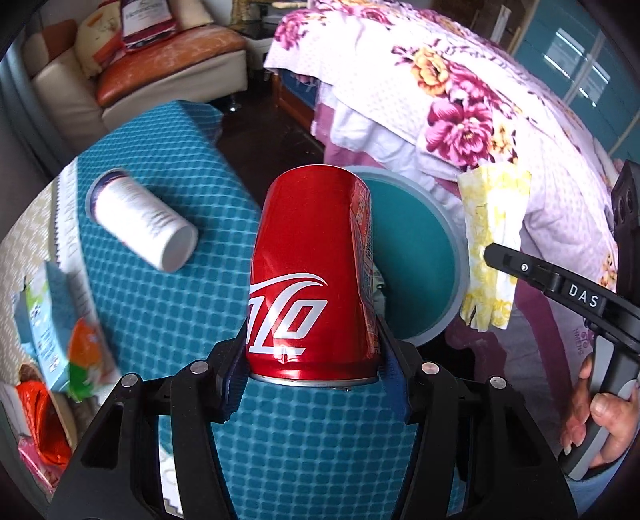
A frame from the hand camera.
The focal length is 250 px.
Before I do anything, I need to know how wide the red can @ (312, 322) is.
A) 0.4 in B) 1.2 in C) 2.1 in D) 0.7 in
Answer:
C) 2.1 in
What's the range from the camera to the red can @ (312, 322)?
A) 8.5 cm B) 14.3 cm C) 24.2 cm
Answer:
A) 8.5 cm
